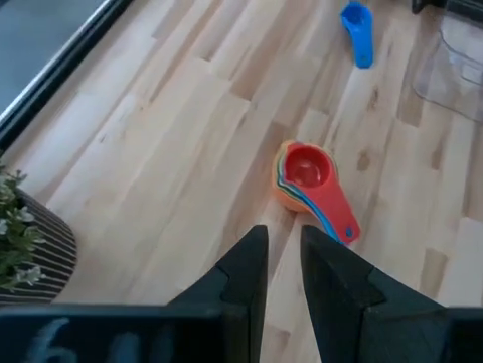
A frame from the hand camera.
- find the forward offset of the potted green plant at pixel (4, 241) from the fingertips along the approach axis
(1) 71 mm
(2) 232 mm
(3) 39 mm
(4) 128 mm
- 4
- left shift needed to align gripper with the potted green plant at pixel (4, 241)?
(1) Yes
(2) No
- 1
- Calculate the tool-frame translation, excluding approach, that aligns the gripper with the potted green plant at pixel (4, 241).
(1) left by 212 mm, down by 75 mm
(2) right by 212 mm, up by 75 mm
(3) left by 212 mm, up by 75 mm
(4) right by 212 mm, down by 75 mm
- 1
